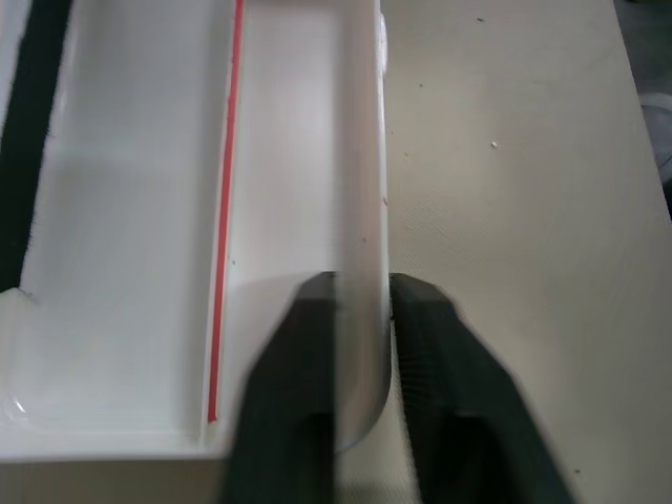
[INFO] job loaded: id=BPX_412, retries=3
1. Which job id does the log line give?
The job id in the log line is BPX_412.
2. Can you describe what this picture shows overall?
A white, shallow tray-like container with a raised divider topped by a red strip fills the left side of the view. Two dark, blurry gripper fingers reach in from the bottom, one on each side of the container's right wall. A plain, light-coloured surface with a few small specks lies to the right.
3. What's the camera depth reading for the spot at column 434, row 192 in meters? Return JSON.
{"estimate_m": 0.118}
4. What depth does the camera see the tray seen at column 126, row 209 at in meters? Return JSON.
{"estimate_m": 0.116}
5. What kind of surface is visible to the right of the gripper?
It is a plain beige or greyish surface with a few small specks on it.
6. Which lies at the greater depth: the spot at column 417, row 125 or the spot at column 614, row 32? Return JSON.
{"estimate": "spot at column 614, row 32"}
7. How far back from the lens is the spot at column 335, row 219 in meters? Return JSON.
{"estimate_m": 0.123}
